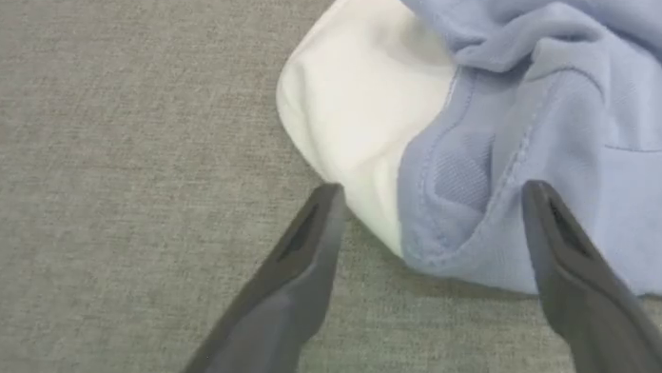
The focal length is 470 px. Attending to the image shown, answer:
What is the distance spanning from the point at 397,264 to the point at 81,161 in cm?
11.5

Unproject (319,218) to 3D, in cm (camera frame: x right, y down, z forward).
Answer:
(-0.2, 0.6, 9.9)

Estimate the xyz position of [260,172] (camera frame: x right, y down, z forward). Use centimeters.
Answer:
(-2.3, -0.5, 16.3)

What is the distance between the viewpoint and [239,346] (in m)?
0.073

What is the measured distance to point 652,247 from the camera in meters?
0.121

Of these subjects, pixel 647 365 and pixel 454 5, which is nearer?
pixel 647 365

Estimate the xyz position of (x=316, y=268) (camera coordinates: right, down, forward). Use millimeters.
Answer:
(-2, 15, 89)

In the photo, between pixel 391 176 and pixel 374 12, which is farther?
pixel 374 12

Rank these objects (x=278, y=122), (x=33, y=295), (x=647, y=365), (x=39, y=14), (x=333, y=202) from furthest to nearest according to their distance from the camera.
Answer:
(x=39, y=14)
(x=278, y=122)
(x=33, y=295)
(x=333, y=202)
(x=647, y=365)

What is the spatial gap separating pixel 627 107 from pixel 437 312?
0.290 ft

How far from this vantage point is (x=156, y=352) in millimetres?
138

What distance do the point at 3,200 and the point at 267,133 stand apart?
87 mm

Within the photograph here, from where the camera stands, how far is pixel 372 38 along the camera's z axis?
17.5cm

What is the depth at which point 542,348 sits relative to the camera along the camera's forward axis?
0.123 m

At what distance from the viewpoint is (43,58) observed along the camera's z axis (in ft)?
0.674

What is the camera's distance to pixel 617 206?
125 millimetres

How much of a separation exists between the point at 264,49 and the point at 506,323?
0.459 feet

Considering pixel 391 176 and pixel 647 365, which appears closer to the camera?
pixel 647 365

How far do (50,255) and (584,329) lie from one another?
0.152 metres

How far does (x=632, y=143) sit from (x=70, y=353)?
176 millimetres

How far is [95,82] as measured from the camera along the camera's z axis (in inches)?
7.62

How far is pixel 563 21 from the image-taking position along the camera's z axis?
134 mm

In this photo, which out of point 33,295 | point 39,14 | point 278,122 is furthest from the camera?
point 39,14
